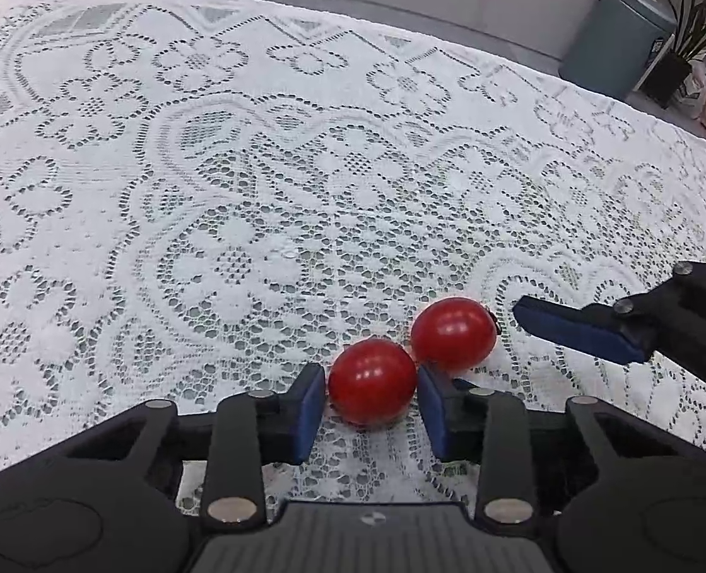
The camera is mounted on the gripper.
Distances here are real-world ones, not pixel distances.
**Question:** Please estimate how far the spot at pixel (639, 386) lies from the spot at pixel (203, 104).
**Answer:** 28.3 cm

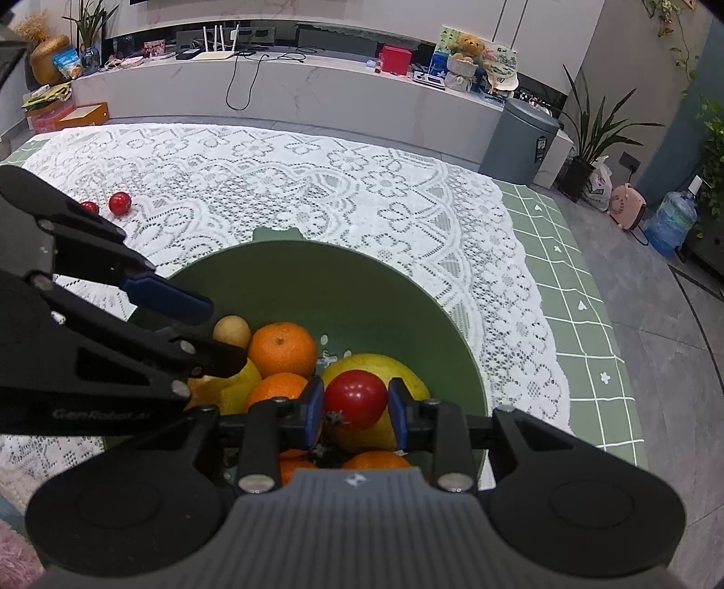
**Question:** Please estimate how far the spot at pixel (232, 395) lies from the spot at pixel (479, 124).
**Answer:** 156.3 cm

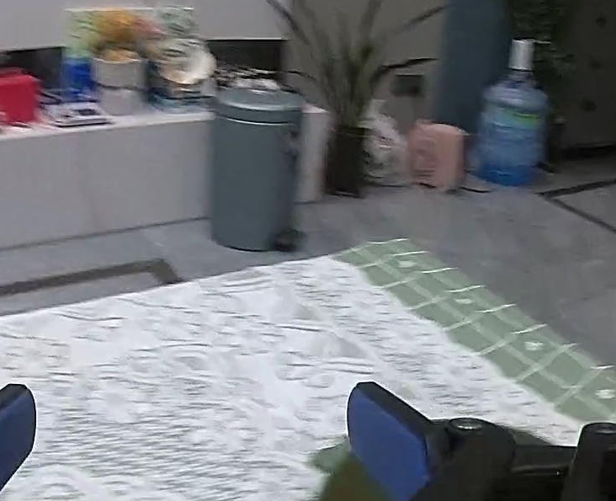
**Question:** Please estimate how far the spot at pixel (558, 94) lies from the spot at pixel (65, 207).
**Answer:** 210.3 cm

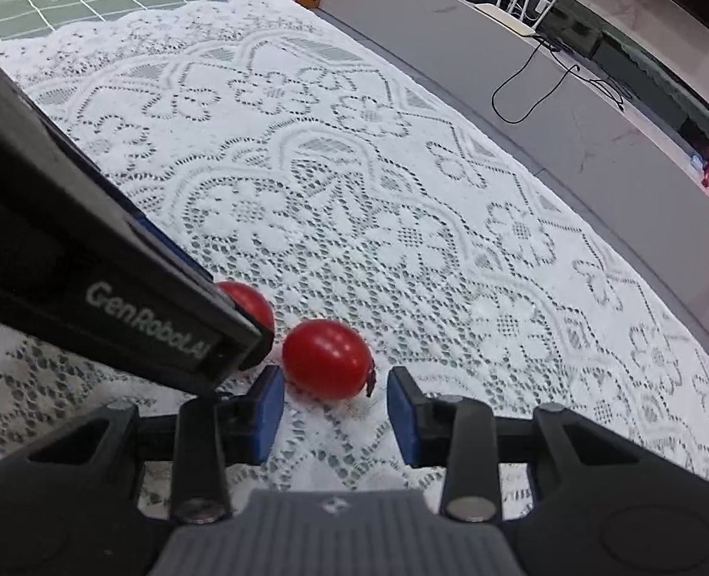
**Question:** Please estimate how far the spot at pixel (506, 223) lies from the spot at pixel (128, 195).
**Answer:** 24.0 cm

